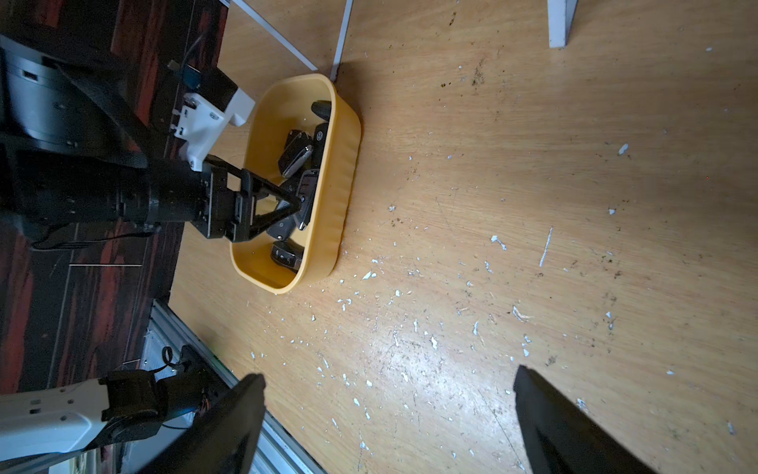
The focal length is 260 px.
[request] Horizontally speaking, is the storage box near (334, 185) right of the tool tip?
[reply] no
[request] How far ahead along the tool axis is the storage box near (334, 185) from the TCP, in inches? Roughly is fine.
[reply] 9
